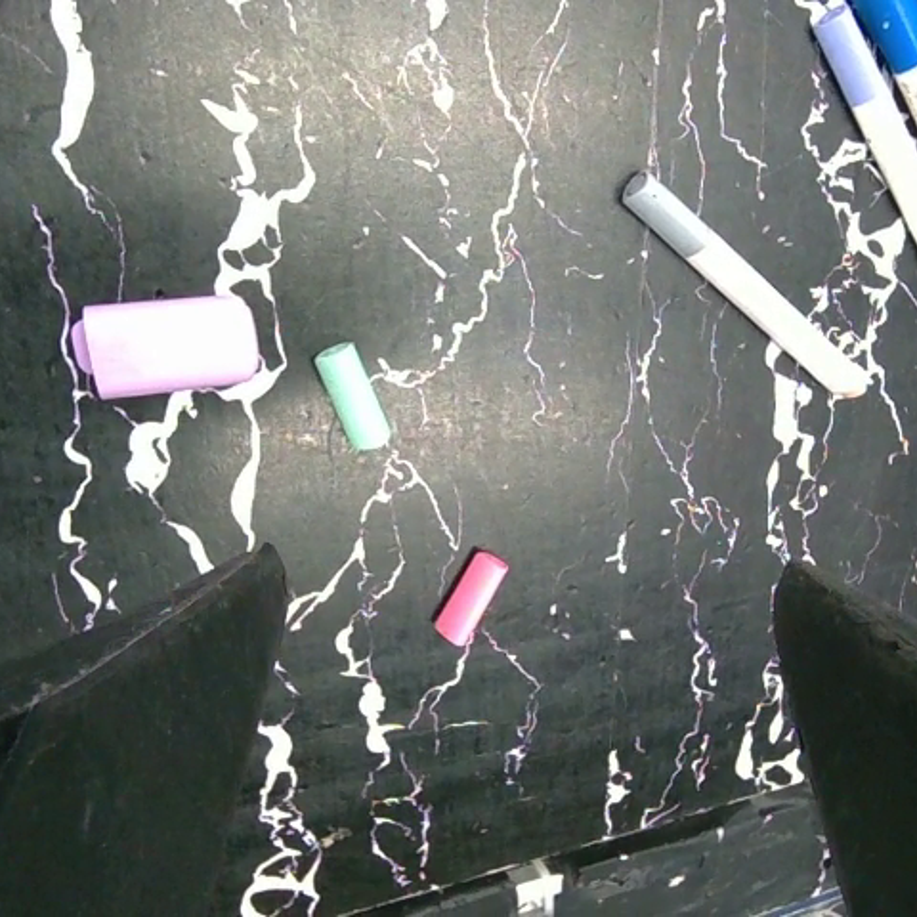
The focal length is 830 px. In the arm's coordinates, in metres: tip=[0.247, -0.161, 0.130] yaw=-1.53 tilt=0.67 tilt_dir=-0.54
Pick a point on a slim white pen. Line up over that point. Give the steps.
Slim white pen: at (654, 205)
Where the gripper would land: (382, 418)
Gap right in the image ≈ 0.089 m
Gap up in the image ≈ 0.060 m
Image right, in the arm's axes = (cos(yaw), sin(yaw)) = (cos(-1.53), sin(-1.53)) = (0.041, -0.999)
Image up, in the arm's axes = (-sin(yaw), cos(yaw)) = (0.999, 0.041)
Move = gap right × image right + gap up × image up = 0.089 × (0.041, -0.999) + 0.060 × (0.999, 0.041) = (0.064, -0.086) m
Goal = tip + move = (0.247, -0.161) + (0.064, -0.086) = (0.311, -0.247) m
Length of the move = √(0.064² + (-0.086)²) = 0.107 m
Lined up before the move (within 0.02 m)? 0.107 ≥ 0.02, so no
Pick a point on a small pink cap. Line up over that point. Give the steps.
Small pink cap: at (480, 581)
Where the gripper would land: (382, 418)
Gap right in the image ≈ 0.030 m
Gap up in the image ≈ -0.059 m
Image right, in the arm's axes = (cos(yaw), sin(yaw)) = (cos(-1.53), sin(-1.53)) = (0.041, -0.999)
Image up, in the arm's axes = (-sin(yaw), cos(yaw)) = (0.999, 0.041)
Move = gap right × image right + gap up × image up = 0.030 × (0.041, -0.999) + (-0.059) × (0.999, 0.041) = (-0.058, -0.032) m
Goal = tip + move = (0.247, -0.161) + (-0.058, -0.032) = (0.189, -0.193) m
Length of the move = √((-0.058)² + (-0.032)²) = 0.066 m
Lined up before the move (within 0.02 m)? 0.066 ≥ 0.02, so no
